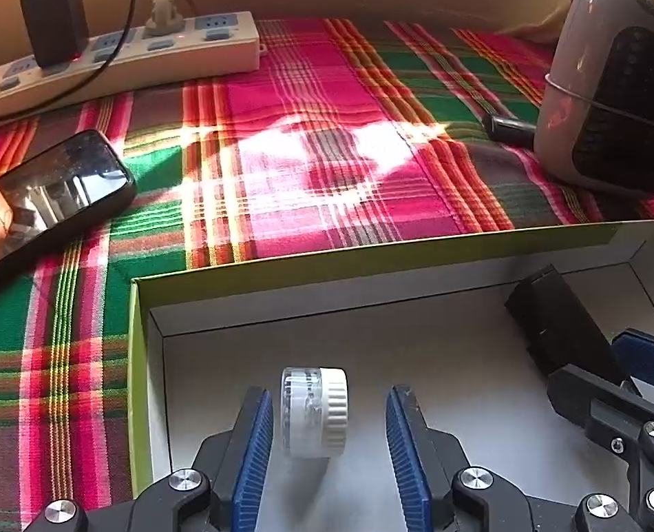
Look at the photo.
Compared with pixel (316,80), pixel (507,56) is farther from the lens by 0.085 m.
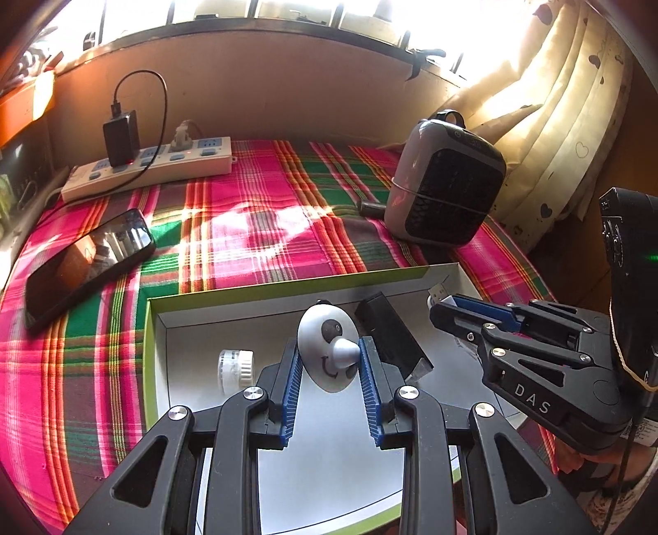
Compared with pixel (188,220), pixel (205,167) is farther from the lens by 0.046 m.
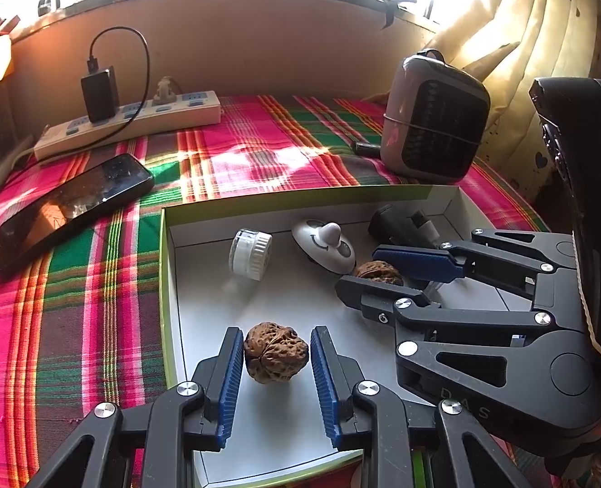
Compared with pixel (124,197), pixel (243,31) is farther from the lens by 0.163 m.
